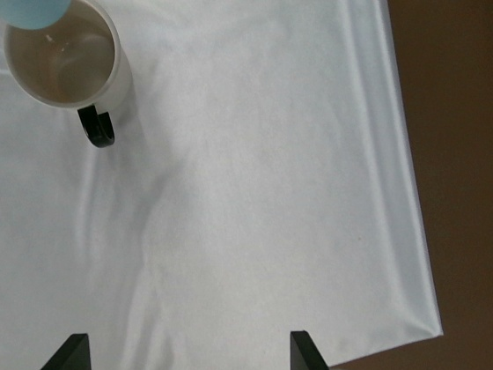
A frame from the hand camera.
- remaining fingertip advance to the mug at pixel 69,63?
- Roughly 22.1 centimetres ahead of the tips.
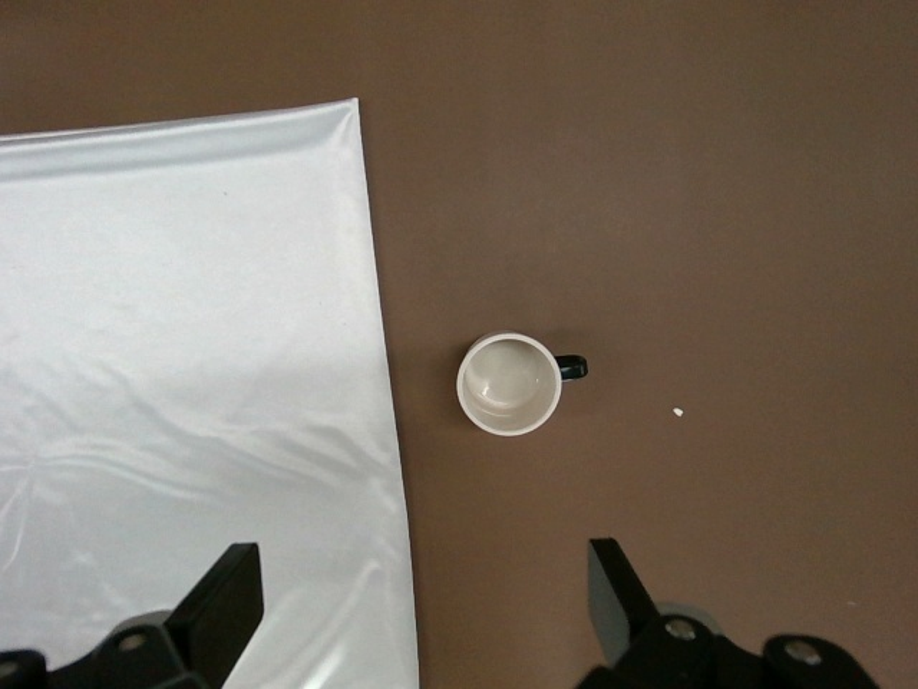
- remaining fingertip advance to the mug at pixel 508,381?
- Roughly 42.6 centimetres ahead of the tips.
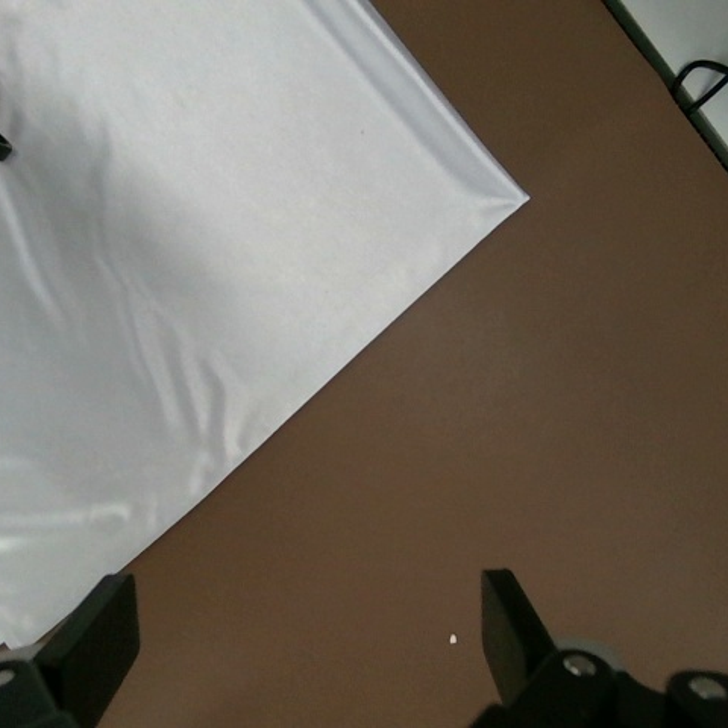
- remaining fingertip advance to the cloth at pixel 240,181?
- Roughly 40.0 centimetres ahead of the tips.
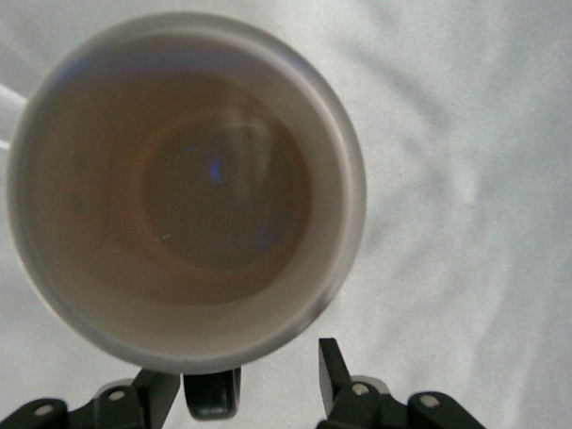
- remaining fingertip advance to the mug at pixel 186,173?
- Roughly 1.0 centimetres ahead of the tips.
